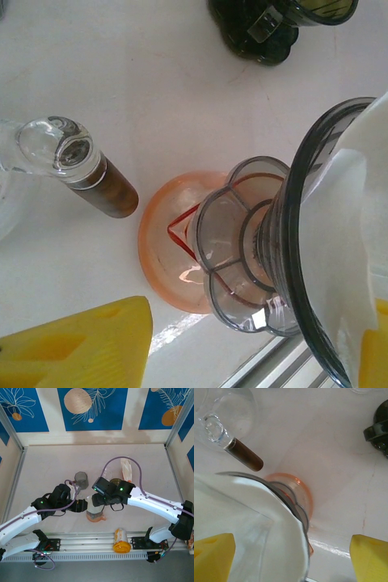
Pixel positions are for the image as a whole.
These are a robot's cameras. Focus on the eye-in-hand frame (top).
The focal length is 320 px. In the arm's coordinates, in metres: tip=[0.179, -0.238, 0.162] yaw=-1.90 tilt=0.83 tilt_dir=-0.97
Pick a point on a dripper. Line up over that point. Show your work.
Dripper: pixel (234, 243)
Spot straight below the gripper: (128, 280)
Gap right in the image: about 0.028 m
Gap up in the image: about 0.022 m
Image right, in the arm's axes = (cos(yaw), sin(yaw)) = (cos(-1.90), sin(-1.90)) = (-0.323, -0.946)
Image up, in the arm's axes = (-sin(yaw), cos(yaw)) = (0.946, -0.323)
Move = gap right * image right + gap up * image up = 0.028 * (-0.323, -0.946) + 0.022 * (0.946, -0.323) = (0.012, -0.034) m
Goal = tip + move = (0.179, -0.238) + (0.012, -0.034) = (0.191, -0.272) m
Distance to move = sqrt(0.012^2 + (-0.034)^2) = 0.036 m
Lined up before the move (within 0.02 m)? 0.036 >= 0.02, so no
